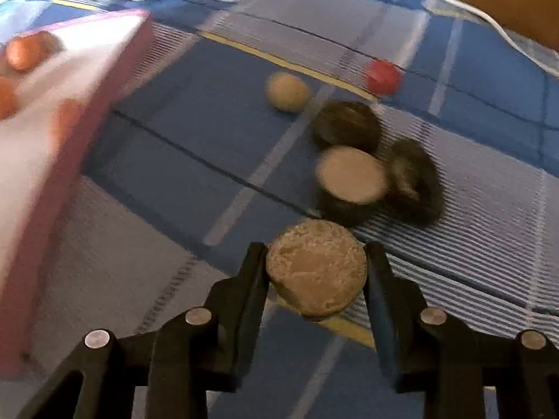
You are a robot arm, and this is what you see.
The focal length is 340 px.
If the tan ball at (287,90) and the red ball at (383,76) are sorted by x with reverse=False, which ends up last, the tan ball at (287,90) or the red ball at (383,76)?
The red ball
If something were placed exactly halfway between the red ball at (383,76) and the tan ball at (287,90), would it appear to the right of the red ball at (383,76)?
No
